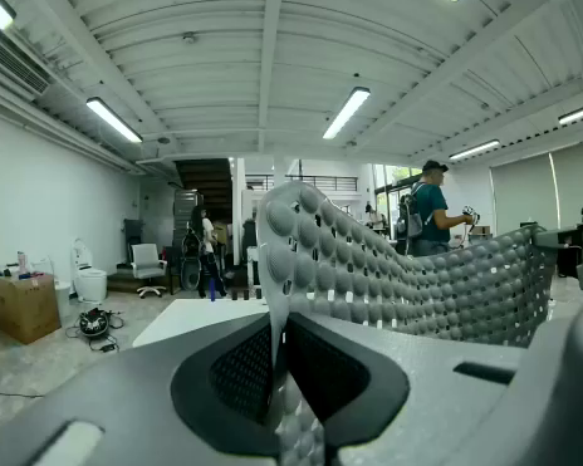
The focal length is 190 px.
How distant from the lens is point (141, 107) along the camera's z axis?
1.75m

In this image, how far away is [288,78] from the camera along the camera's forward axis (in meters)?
1.76

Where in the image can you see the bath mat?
(386, 274)

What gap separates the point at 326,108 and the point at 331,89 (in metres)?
0.42

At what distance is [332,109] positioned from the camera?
2.41 metres

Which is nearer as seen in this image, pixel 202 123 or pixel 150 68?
pixel 150 68

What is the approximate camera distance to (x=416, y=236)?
1487 millimetres

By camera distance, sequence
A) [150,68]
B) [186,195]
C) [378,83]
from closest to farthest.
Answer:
[150,68] → [378,83] → [186,195]

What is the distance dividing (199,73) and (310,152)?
2.61m

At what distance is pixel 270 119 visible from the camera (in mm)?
2649

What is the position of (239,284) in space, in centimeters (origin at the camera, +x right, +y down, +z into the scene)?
(-95.5, 95.8, 336.2)

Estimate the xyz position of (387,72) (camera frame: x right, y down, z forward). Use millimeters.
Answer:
(1094, -1782, 1572)

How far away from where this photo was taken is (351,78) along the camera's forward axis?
1746mm

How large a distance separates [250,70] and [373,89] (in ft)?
4.97

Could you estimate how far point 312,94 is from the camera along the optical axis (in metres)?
2.07

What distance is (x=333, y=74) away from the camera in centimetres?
170.1

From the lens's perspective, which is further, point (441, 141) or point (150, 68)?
point (441, 141)

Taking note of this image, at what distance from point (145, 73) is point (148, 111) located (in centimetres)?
69.3
